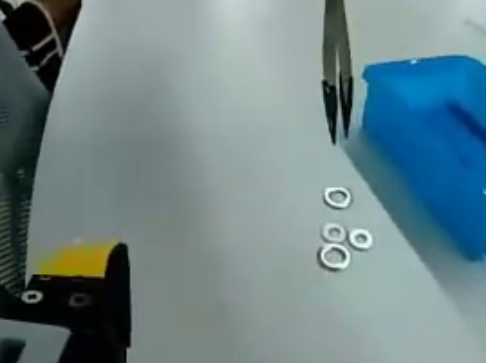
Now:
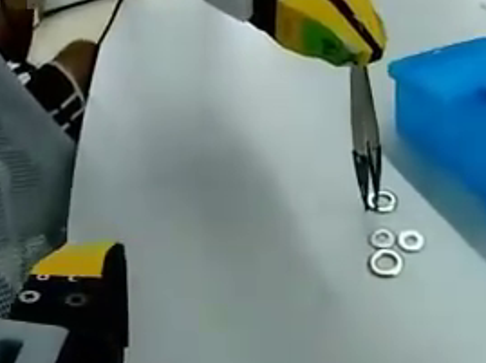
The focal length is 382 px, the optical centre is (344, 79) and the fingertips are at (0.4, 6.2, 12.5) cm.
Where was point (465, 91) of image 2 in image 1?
[433, 104]
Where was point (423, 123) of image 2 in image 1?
[389, 129]
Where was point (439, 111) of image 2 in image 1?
[406, 119]
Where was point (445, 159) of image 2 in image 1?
[404, 167]
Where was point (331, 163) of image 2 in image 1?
[294, 151]
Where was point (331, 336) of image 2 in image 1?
[275, 320]
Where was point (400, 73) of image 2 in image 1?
[373, 77]
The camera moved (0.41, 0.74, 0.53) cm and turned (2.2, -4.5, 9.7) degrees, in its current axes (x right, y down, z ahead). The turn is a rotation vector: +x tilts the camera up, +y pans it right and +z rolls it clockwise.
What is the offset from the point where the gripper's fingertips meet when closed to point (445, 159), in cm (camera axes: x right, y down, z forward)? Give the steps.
Same point in image 1: (404, 167)
Lens distortion: too large to triangulate
Depth by eye ≈ 25.3 cm
Right of the camera ≈ 6.9 cm
Down from the camera ≈ 5.5 cm
Offset = (right, down, depth) - fingertips = (6.9, 5.5, 25.3) - (0.4, 6.2, 12.5) = (6.5, -0.7, 12.8) cm
Between the fingers? no
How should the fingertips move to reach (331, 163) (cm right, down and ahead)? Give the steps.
Same point in image 1: (294, 151)
Lens distortion: small
With the camera's turn undone = (294, 151) rotated by (-2.2, 4.5, -9.7) degrees = (338, 171)
Disparity in y = 171 - 163 = 8 px, too small to triangulate
Depth by eye ≈ 26.8 cm
Right of the camera = (x - centre x) · depth / focal length = (331 - 344) · 26.8 / 382 = -0.9 cm
Down from the camera = (y - centre y) · depth / focal length = (163 - 79) · 26.8 / 382 = 5.9 cm
Offset = (right, down, depth) - fingertips = (-0.9, 5.9, 26.8) - (0.4, 6.2, 12.5) = (-1.3, -0.3, 14.3) cm
Between the fingers? no
